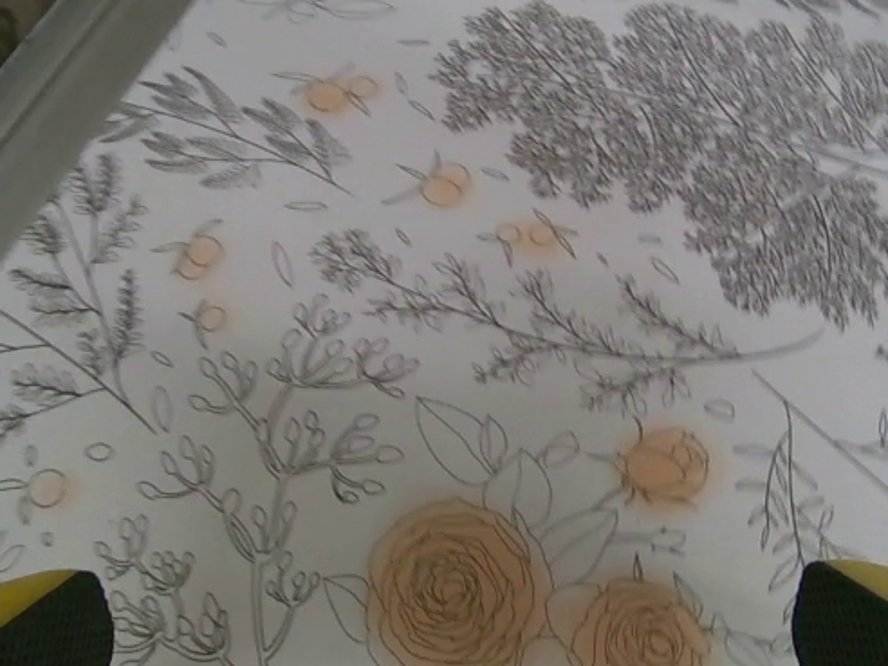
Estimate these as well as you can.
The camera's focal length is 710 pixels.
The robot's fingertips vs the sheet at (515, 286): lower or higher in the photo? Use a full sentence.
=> The robot's fingertips are lower in the photo.
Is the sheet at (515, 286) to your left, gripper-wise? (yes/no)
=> no
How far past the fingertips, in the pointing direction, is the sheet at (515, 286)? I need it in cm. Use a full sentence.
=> Counting only the direction the gripper points, the sheet at (515, 286) is ahead of the jaw tips by 10.2 centimetres.
